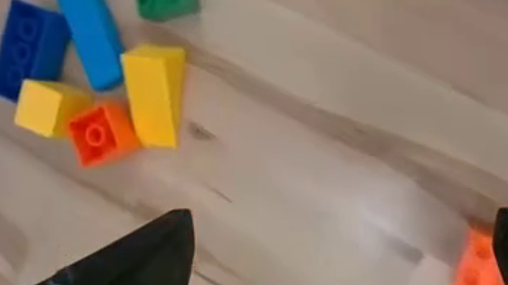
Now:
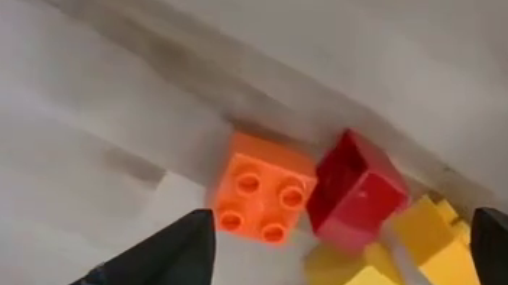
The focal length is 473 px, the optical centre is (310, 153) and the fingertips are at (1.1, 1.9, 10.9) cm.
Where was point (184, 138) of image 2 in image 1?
[436, 229]
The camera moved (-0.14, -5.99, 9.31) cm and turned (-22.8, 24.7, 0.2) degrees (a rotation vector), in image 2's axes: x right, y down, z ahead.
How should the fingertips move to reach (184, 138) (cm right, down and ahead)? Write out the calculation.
Same point in image 1: (436, 229)
Lens distortion: small
With the camera's turn undone = (436, 229) rotated by (22.8, -24.7, -0.2) degrees = (226, 35)
Disparity in y = 35 - 138 = -103 px
Pixels from centre = 35 - 153 = -118 px
Depth = (focal length * move down - pixels from centre * move ahead) / disparity = (473 * (-5.99) - (-118) * 9.31) / (-103) = (-2833.27 - (-1098.58)) / (-103) = -1734.69 / (-103) = 16.8 cm
Right of the camera = (x - centre x) * depth / focal length = (184 - 310) * 16.8 / 473 = -4.5 cm
Down from the camera = (y - centre y) * depth / focal length = (138 - 153) * 16.8 / 473 = -0.5 cm
Offset = (right, down, depth) - fingertips = (-4.5, -0.5, 16.8) - (1.1, 1.9, 10.9) = (-5.6, -2.4, 5.9) cm
Between the fingers? no
